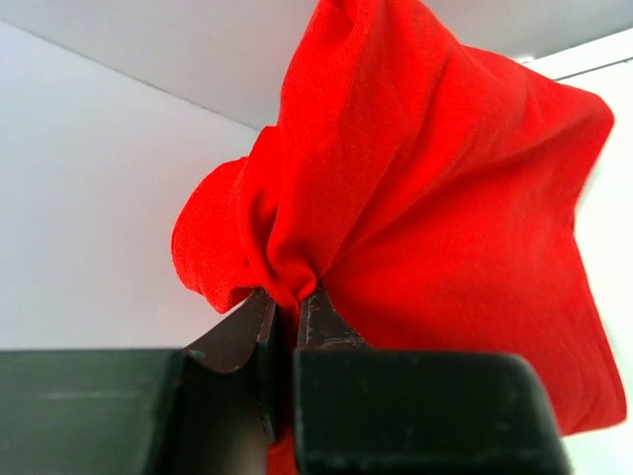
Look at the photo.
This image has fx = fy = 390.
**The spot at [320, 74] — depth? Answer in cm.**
I'd estimate 11.7 cm.

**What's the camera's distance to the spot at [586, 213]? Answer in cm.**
Close to 28.8 cm.

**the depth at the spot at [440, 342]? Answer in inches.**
The depth is 6.9 in.

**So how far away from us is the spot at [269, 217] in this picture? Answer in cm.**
Roughly 11.9 cm from the viewpoint.

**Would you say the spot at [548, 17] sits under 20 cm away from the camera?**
Nope

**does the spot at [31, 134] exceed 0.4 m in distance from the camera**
Nope

